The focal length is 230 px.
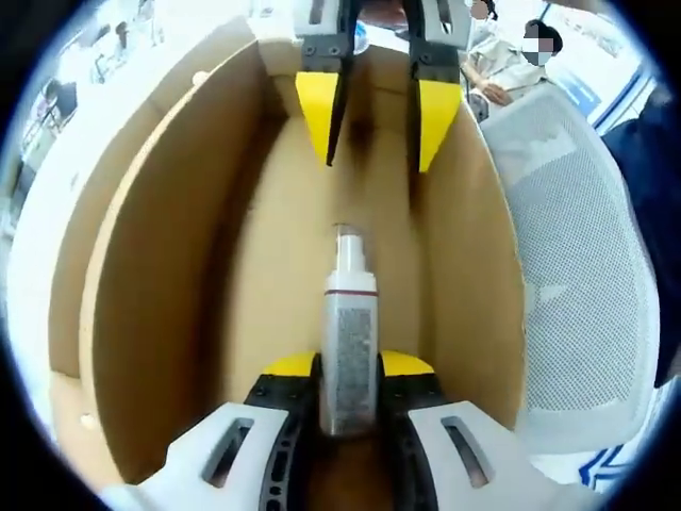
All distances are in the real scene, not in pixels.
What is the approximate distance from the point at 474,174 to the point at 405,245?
7.2cm

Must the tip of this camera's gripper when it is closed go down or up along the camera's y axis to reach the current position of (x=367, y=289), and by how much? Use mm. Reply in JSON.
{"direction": "up", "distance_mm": 32}

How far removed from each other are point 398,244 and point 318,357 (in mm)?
92

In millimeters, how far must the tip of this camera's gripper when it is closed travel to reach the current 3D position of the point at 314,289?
36

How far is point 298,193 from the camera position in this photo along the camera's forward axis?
0.157 metres

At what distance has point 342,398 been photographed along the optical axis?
95 mm

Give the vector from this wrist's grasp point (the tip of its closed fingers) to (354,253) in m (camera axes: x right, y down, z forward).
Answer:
(0.006, -0.050, 0.005)

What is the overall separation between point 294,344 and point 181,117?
0.140 meters

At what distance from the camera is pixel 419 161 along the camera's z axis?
0.320 ft

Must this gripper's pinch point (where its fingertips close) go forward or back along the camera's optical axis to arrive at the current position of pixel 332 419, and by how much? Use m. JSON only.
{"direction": "back", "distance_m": 0.034}

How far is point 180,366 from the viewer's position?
0.294 ft

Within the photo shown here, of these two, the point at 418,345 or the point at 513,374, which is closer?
the point at 513,374

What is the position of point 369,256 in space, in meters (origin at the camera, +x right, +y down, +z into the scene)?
(0.014, 0.002, 0.150)

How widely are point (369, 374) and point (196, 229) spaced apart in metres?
0.127

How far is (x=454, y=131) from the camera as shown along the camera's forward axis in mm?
117

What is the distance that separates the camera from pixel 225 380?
0.106m

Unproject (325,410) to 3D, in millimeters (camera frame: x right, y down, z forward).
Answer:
(-12, 79, 93)

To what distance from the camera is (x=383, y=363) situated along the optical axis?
0.094 m

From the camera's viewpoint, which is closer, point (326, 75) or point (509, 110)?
point (326, 75)

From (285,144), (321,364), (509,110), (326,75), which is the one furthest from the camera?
(509,110)

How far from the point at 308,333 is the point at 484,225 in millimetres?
112

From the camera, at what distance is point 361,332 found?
10.9 cm

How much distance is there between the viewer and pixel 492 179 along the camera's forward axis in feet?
0.278

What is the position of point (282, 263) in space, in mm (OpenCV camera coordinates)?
(-42, 6, 138)

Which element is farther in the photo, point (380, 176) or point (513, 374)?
point (380, 176)

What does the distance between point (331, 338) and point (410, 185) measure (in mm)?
135

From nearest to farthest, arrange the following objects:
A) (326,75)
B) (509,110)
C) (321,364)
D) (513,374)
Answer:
(513,374) → (326,75) → (321,364) → (509,110)
